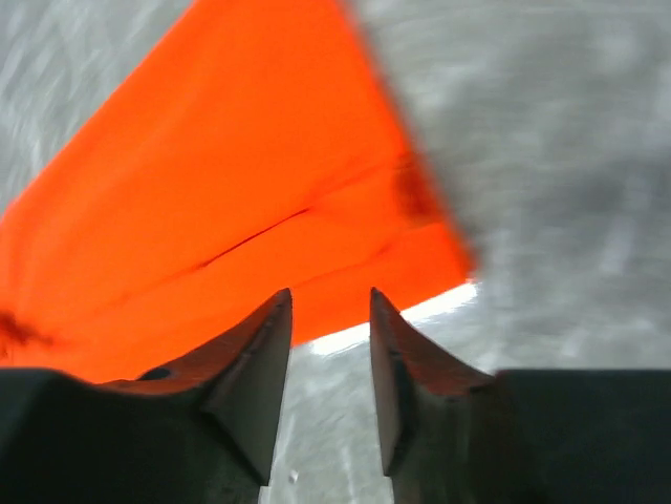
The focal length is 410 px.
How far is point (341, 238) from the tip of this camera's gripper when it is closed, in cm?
6.8

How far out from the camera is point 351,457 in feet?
0.862

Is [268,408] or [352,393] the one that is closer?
[268,408]

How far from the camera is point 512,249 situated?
0.617 feet

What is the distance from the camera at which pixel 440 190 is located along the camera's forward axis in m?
0.194

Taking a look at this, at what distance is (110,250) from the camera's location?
0.955 feet

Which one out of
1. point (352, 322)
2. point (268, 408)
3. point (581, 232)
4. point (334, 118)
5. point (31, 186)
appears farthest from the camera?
point (31, 186)

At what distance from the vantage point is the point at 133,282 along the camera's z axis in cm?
29.2

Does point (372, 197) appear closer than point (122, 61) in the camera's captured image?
Yes

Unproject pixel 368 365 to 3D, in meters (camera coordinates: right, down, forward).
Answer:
(0.014, 0.067, 0.238)

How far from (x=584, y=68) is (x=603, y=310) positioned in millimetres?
101

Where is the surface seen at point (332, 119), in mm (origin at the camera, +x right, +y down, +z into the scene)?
(-5, -62, 197)

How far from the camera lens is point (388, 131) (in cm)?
19.2

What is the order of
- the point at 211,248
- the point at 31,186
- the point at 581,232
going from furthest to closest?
the point at 31,186 > the point at 211,248 > the point at 581,232

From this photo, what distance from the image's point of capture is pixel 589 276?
0.583ft

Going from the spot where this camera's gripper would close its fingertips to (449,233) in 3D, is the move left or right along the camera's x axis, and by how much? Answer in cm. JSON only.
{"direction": "right", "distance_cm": 5.6}

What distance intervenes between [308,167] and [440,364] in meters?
0.145

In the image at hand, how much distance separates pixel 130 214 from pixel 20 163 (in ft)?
0.444

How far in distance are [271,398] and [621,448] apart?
9.2 centimetres

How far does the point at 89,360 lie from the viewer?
13.42 inches

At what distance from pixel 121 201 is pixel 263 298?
0.122 m

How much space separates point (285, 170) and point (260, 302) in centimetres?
8.2

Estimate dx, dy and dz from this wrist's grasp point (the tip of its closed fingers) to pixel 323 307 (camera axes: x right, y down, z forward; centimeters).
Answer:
(-0.6, 1.3, 8.1)

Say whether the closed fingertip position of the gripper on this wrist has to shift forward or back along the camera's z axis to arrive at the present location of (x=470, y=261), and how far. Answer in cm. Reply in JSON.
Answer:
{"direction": "forward", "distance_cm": 4.8}

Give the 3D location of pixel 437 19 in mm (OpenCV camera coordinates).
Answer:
(40, -99, 175)

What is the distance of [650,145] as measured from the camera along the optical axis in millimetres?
157

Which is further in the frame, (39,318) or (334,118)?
(39,318)
